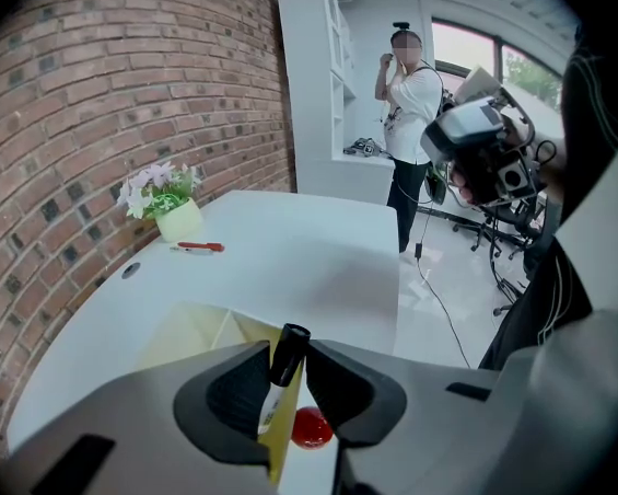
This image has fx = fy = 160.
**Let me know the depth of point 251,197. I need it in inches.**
about 20.7 in

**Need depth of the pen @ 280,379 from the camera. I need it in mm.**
about 92 mm

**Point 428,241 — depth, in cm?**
about 159.3 cm

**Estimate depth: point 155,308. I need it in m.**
about 0.195 m

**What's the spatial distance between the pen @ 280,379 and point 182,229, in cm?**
about 41.7 cm

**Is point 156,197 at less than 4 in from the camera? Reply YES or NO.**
NO

